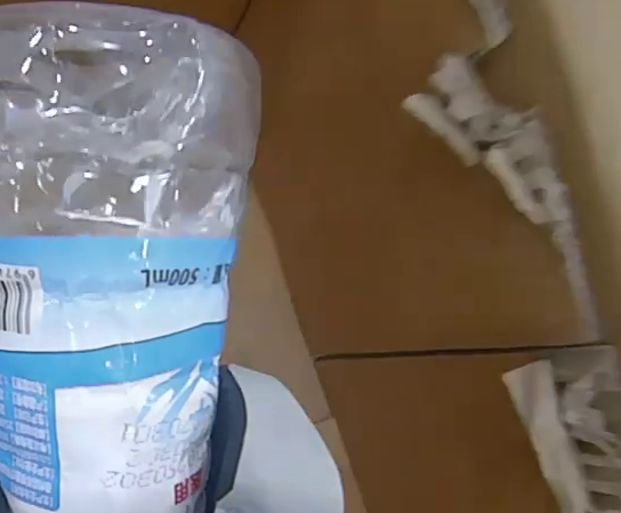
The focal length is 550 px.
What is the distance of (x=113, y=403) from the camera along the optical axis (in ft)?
0.249

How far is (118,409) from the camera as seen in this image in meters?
0.076

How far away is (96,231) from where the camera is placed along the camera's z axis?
2.86 inches

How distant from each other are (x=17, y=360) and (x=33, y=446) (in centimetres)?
1.4

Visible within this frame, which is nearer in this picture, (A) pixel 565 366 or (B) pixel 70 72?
(B) pixel 70 72

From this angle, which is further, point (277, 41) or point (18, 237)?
point (277, 41)

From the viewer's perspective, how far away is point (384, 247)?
21.1cm

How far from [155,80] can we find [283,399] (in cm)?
5.8

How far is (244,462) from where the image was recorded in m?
0.088

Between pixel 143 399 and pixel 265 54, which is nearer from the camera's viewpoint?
pixel 143 399

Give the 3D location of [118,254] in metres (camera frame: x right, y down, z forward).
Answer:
(-0.026, 0.000, 0.074)

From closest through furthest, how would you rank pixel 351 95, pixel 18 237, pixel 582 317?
pixel 18 237
pixel 582 317
pixel 351 95

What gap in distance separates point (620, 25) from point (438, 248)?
6.7cm

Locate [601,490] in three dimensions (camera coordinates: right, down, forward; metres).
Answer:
(0.078, 0.064, 0.165)

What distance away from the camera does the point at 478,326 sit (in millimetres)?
185

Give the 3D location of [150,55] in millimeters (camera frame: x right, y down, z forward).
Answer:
(-21, -27, 79)

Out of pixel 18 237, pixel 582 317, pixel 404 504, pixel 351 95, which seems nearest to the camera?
pixel 18 237

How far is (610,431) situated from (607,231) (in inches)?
1.97

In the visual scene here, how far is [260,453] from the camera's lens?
90 millimetres

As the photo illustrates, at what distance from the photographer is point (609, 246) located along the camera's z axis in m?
0.158

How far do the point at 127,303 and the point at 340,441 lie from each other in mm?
238

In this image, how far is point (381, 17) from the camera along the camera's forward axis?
0.585 feet

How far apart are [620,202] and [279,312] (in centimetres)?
15.9
